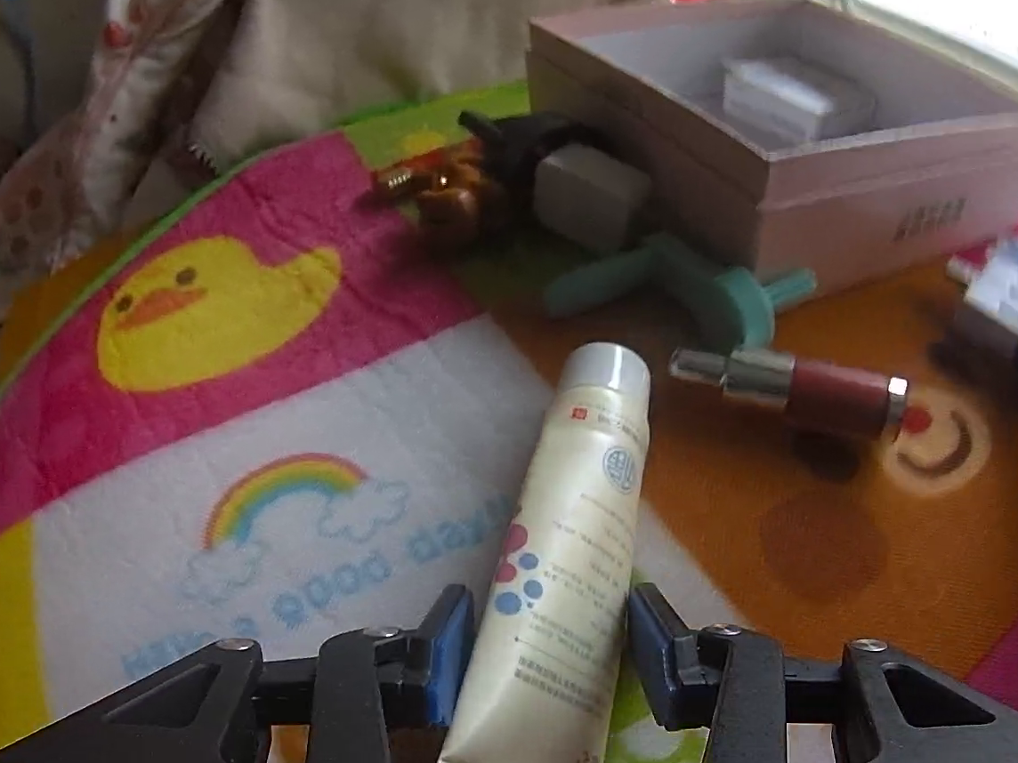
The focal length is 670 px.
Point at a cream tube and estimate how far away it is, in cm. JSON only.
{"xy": [569, 558], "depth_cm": 13.8}
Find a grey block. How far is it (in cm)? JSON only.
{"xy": [587, 194], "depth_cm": 24.5}
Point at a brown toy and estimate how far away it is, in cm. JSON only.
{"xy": [454, 185], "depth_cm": 26.4}
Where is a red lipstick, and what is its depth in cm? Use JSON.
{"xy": [801, 381], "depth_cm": 18.9}
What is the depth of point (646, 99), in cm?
22.9
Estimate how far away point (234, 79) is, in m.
0.316
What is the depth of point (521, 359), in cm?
23.0
